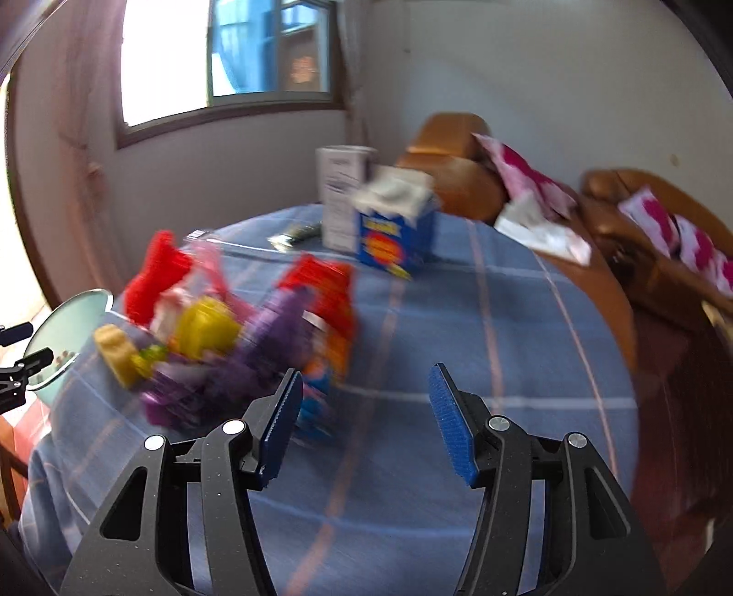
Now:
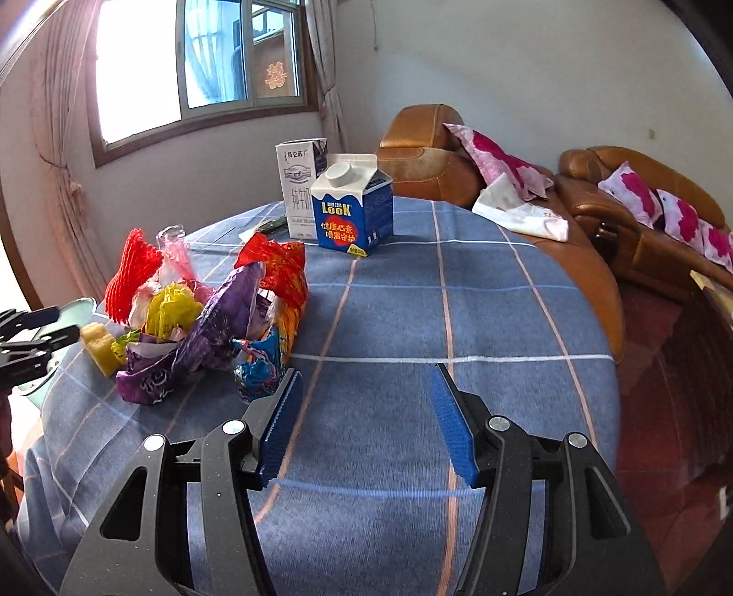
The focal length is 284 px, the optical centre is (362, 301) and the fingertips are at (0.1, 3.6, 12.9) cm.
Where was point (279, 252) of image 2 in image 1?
[328, 276]
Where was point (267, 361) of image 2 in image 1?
[322, 399]
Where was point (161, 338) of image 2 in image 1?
[192, 358]
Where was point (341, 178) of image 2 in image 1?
[390, 195]
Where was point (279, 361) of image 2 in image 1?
[331, 398]
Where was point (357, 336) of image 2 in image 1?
[405, 369]
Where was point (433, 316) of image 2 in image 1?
[479, 352]
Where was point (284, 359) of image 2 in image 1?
[336, 396]
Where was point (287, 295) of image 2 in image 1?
[336, 323]
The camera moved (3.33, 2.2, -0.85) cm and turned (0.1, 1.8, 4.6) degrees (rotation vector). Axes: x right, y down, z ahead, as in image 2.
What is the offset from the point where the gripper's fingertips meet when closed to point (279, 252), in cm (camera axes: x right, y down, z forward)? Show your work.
Match in image 1: (328, 276)
Lens distortion: too large to triangulate
Depth by eye ~ 21.2 cm
Right of the camera ~ -6.5 cm
Down from the camera ~ -3.8 cm
Offset = (right, down, depth) - fingertips = (-6.5, -3.8, 21.2) - (0.1, 3.6, 12.9) = (-6.6, -7.4, 8.3) cm
Would closing now pinch that exact spot? no
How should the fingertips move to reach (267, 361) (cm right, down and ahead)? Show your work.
Match in image 1: (322, 399)
Lens distortion: small
Without the rotation = (322, 399) rotated by (-0.1, -1.8, -4.6) degrees = (321, 403)
Parallax in x = 321 - 267 = 54 px
Pixels from centre = 321 - 362 = -41 px
Depth = (focal length * move right - pixels from centre * move ahead) / parallax = (284 * 3.33 - (-41) * (-0.85)) / 54 = (945.72 - 34.85) / 54 = 910.87 / 54 = 16.9 cm
Right of the camera ~ -6.0 cm
Down from the camera ~ 3.8 cm
Offset = (right, down, depth) - fingertips = (-6.0, 3.8, 16.9) - (0.1, 3.6, 12.9) = (-6.1, 0.2, 4.0) cm
Would closing now pinch that exact spot? no
